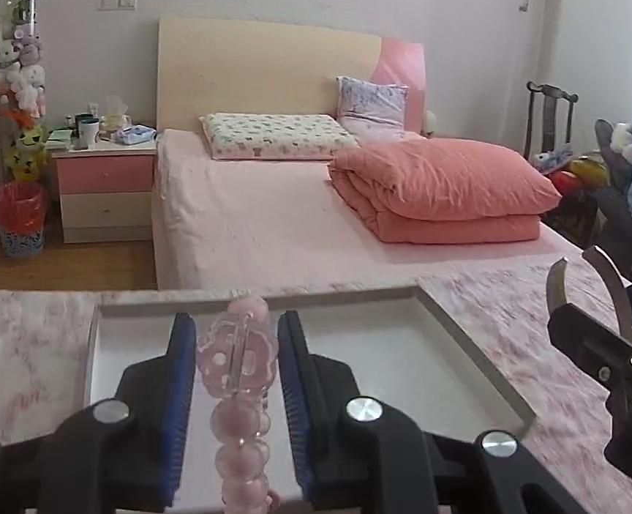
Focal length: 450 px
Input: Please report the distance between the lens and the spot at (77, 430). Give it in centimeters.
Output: 6.6cm.
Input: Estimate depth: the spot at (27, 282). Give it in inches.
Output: 60.5in.
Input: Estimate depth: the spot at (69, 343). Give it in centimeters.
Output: 35.1cm.
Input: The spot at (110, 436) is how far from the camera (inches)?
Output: 2.6in.
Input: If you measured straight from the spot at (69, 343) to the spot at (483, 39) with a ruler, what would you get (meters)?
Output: 2.952m.
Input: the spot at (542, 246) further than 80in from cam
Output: No.
